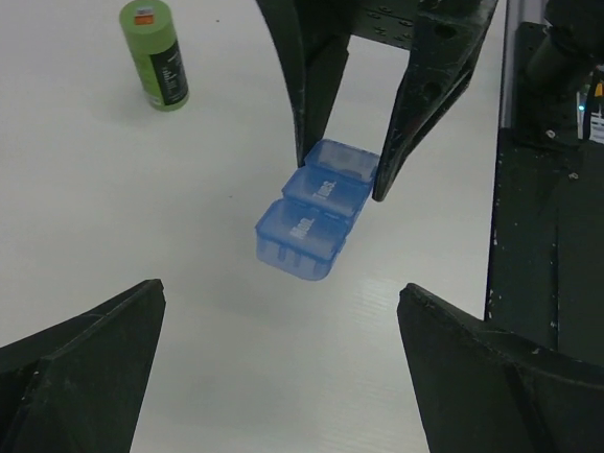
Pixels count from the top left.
Between the green pill bottle at pixel column 145, row 19 and the blue pill box at pixel column 305, row 225, which sits closer to the tool tip? Reply in plain English.
The blue pill box sits closer.
